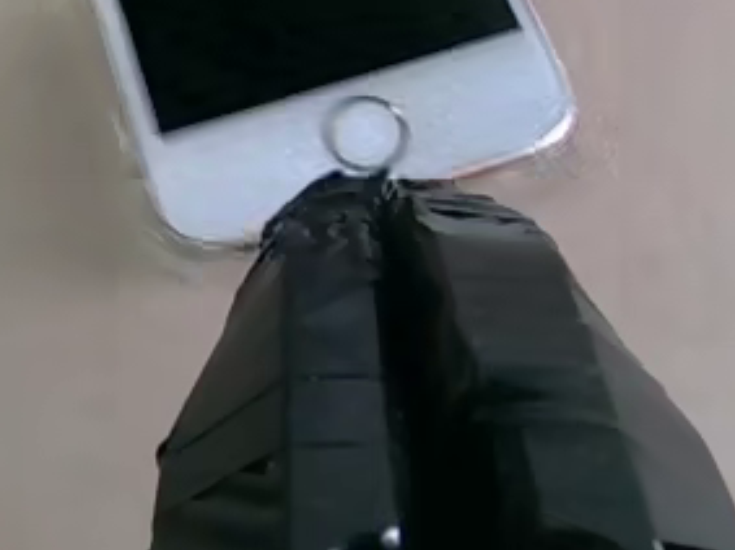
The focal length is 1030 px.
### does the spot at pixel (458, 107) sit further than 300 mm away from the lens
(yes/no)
No.

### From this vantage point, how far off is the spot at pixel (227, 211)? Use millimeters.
133 mm.

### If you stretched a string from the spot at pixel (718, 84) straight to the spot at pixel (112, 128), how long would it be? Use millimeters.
84 mm.

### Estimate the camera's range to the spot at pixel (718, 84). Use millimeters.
144 mm.

